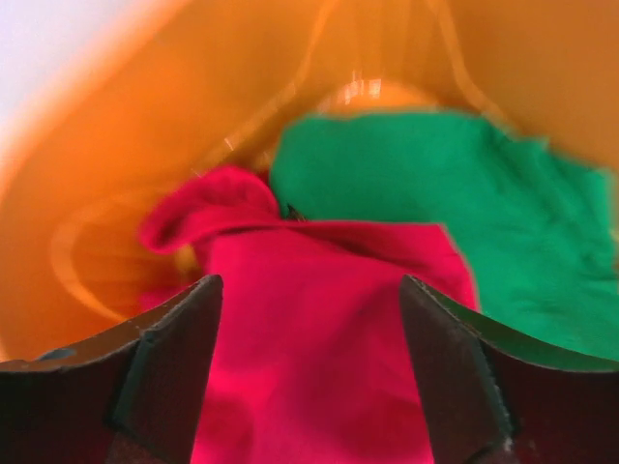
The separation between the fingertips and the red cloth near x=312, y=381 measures 45 millimeters.
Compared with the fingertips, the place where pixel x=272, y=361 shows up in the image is lower.
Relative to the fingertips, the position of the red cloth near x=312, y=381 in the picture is lower.
